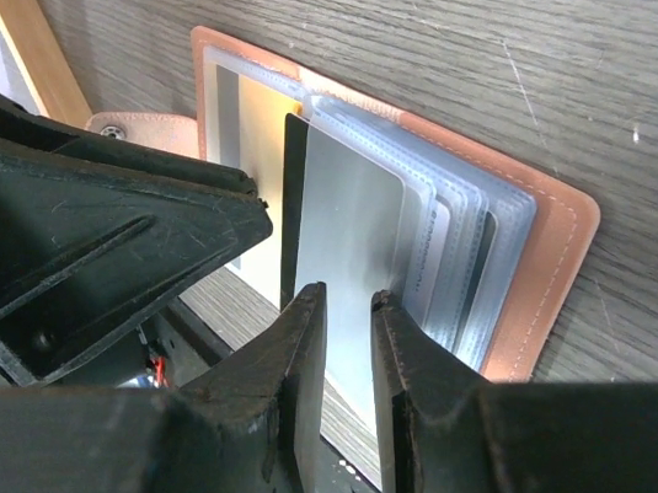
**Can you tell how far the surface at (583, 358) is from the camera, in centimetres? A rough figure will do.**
13 centimetres.

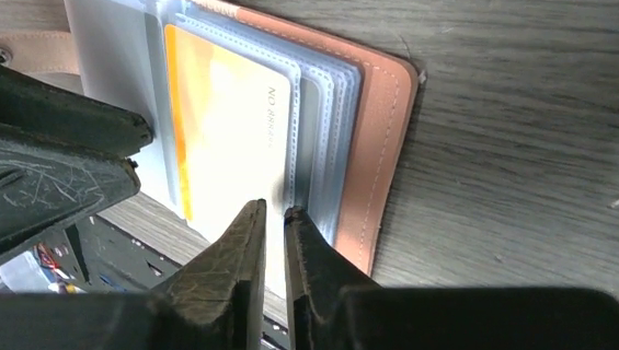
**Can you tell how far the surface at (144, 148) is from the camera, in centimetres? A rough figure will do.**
20 centimetres.

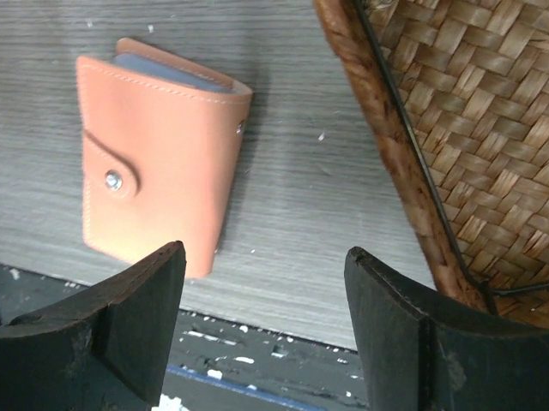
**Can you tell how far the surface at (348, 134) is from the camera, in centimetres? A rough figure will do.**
17 centimetres.

